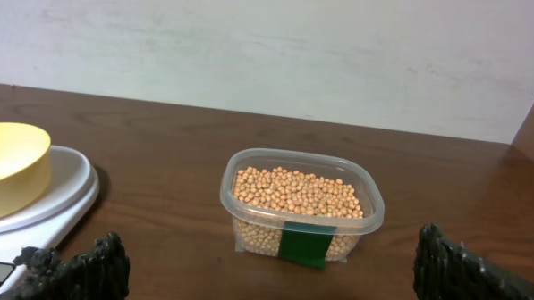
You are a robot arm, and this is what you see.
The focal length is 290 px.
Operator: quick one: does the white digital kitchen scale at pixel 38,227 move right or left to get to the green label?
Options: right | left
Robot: right
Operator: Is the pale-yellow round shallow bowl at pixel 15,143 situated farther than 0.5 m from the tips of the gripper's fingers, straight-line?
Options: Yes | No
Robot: No
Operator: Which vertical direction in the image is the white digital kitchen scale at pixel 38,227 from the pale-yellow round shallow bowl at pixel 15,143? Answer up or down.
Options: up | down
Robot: down
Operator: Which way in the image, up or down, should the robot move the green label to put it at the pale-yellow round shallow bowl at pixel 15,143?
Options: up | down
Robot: up
